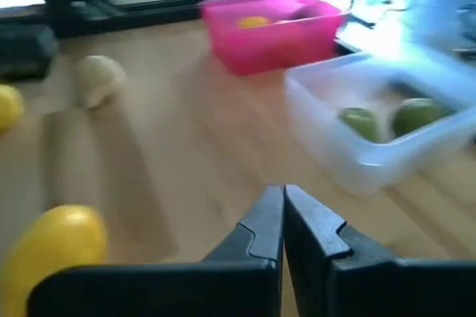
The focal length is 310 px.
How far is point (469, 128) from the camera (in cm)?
28.5
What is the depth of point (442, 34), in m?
2.844
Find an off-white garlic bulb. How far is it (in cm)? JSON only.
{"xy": [102, 77], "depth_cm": 35.7}
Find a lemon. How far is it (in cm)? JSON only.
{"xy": [62, 244], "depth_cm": 18.0}
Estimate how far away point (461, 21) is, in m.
3.113
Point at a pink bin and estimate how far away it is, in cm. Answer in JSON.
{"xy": [293, 41], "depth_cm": 42.1}
